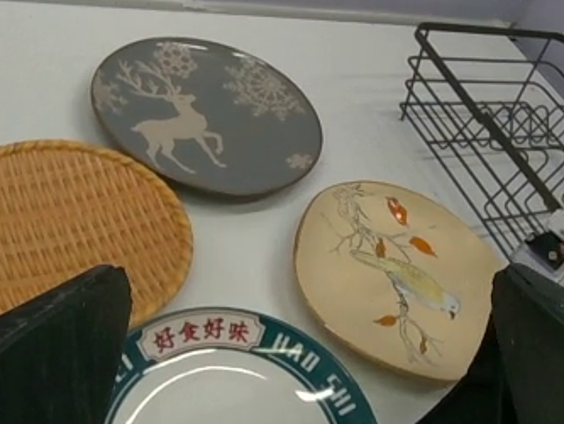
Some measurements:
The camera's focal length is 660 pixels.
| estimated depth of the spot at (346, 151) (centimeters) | 66.4 |
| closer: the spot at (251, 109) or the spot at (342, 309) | spot at (342, 309) |
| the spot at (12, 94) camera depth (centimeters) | 57.0 |
